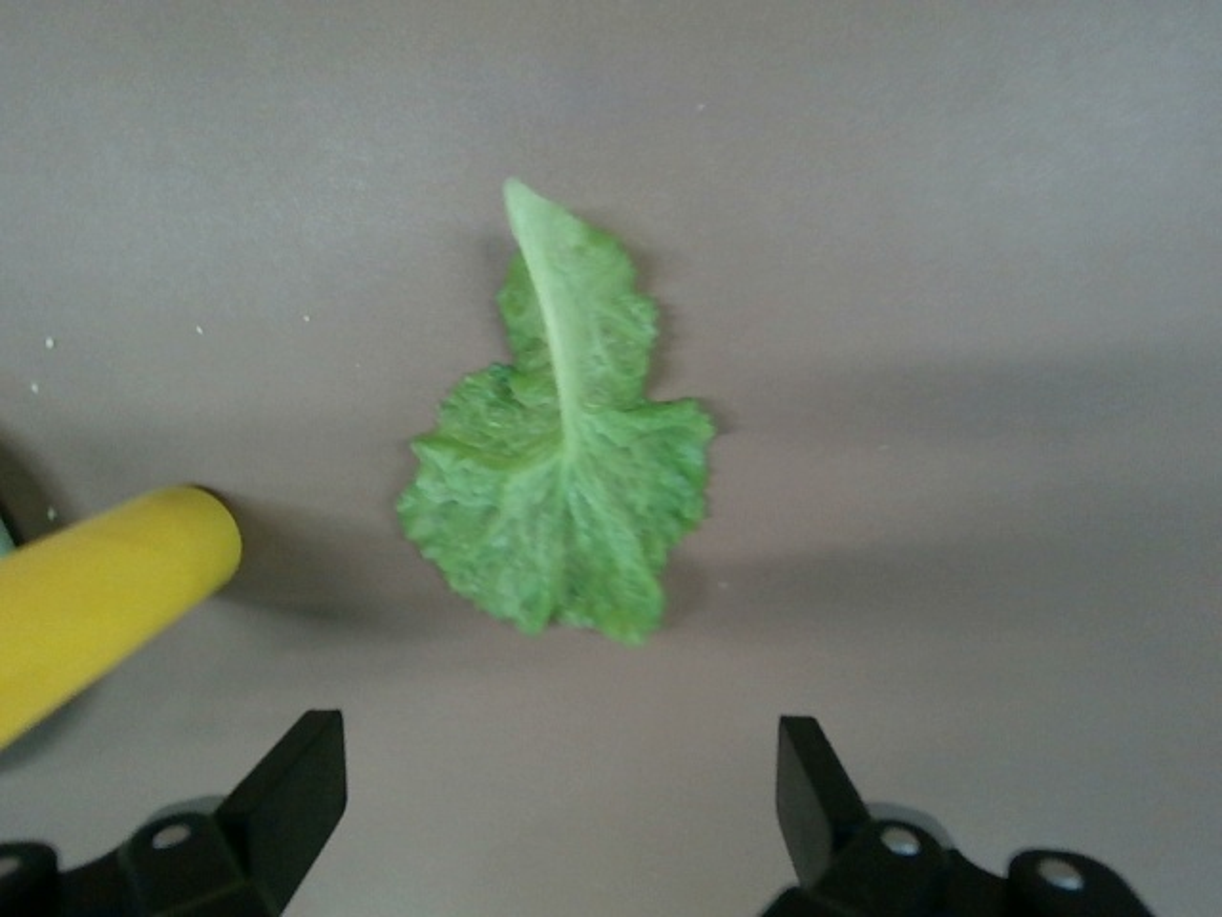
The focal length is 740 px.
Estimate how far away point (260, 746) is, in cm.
33.2
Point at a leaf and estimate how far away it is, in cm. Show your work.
Location: (548, 501)
Opposite edges: (507, 620), (633, 272)
Apparent size = √((633 − 507)² + (620 − 272)²) = 370 px
Actual size ≈ 14.5 cm
Depth = focal length × actual size / apparent size = 740 × 14.5 / 370 = 29.0 cm
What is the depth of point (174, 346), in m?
0.287
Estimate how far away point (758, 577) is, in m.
0.302
